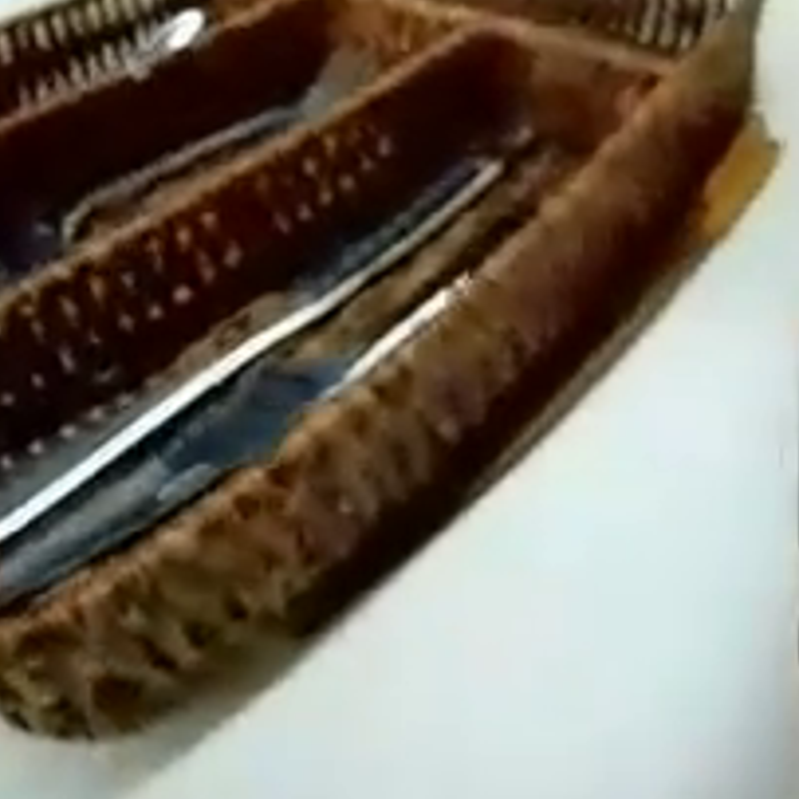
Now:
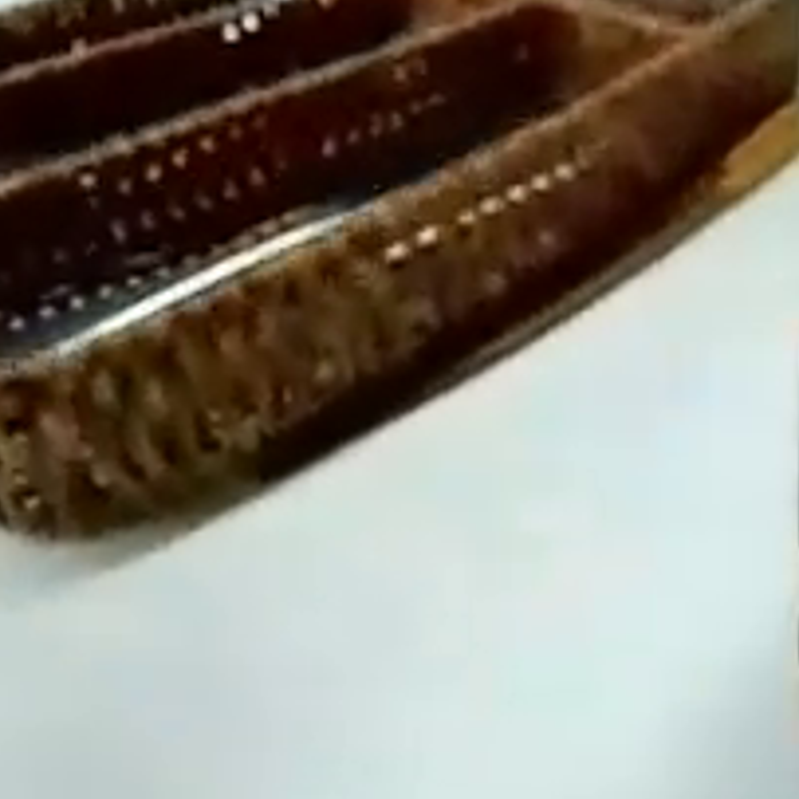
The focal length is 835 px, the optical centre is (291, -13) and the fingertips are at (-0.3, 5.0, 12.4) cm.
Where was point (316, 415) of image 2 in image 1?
[347, 556]
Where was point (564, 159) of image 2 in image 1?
[571, 238]
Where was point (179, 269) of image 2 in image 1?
[142, 393]
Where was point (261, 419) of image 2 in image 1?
[289, 573]
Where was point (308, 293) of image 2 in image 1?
[335, 450]
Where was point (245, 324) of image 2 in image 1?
[271, 505]
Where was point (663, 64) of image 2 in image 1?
[646, 113]
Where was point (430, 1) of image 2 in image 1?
[352, 27]
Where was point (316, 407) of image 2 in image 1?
[346, 548]
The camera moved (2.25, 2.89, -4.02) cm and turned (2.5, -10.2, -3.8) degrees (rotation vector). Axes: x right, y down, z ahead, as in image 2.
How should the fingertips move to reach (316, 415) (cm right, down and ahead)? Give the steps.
Same point in image 1: (347, 556)
Lens distortion: too large to triangulate
Depth by eye ≈ 18.1 cm
Right of the camera ≈ 0.6 cm
Down from the camera ≈ 10.2 cm
Offset = (right, down, depth) − fingertips = (0.6, 10.2, 18.1) − (-0.3, 5.0, 12.4) = (0.9, 5.2, 5.7) cm
Would closing now pinch that exact spot? no
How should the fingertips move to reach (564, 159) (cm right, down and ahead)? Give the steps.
Same point in image 1: (571, 238)
Lens distortion: large, but it has little effect on this depth
Corrected for the turn = (571, 238) rotated by (-2.5, 10.2, 3.8) degrees = (734, 325)
Parallax in x = 734 − 564 = 170 px
Pixels from centre = 734 − 291 = 443 px
Depth = (focal length × move right − pixels from centre × move ahead) / parallax = (835 × 2.25 − 443 × (-4.02)) / 170 = (1878.75 − (-1780.86)) / 170 = 3659.61 / 170 = 21.5 cm
Right of the camera ≈ 7.4 cm
Down from the camera ≈ 4.7 cm
Offset = (right, down, depth) − fingertips = (7.4, 4.7, 21.5) − (-0.3, 5.0, 12.4) = (7.7, -0.3, 9.1) cm
Would closing now pinch that exact spot? no
